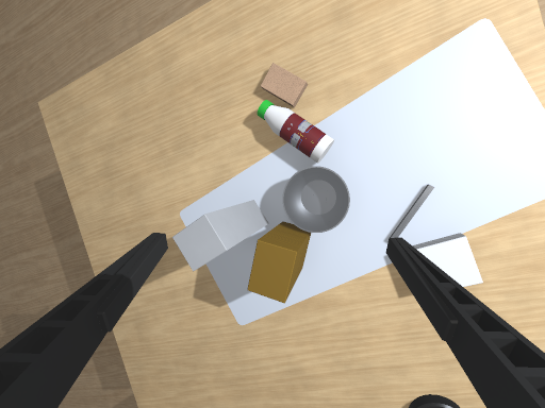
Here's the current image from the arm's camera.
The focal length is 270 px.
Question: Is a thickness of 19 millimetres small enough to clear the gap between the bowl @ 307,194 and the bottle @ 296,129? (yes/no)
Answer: No.

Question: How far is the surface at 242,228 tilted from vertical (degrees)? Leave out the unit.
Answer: 0

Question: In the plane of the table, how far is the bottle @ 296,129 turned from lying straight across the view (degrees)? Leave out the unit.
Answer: 35

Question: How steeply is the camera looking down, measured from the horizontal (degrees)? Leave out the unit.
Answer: 72

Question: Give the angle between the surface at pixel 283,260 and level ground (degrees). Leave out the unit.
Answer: 0

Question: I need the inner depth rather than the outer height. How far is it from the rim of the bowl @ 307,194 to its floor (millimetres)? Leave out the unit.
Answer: 44

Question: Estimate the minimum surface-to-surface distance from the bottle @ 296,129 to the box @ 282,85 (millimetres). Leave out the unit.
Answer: 8

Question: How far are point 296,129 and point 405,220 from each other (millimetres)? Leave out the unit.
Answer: 224

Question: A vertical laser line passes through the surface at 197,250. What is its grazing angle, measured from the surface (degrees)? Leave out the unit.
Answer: 90

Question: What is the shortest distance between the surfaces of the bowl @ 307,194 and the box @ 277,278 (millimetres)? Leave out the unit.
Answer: 6

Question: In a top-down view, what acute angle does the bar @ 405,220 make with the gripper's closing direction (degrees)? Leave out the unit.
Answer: 61

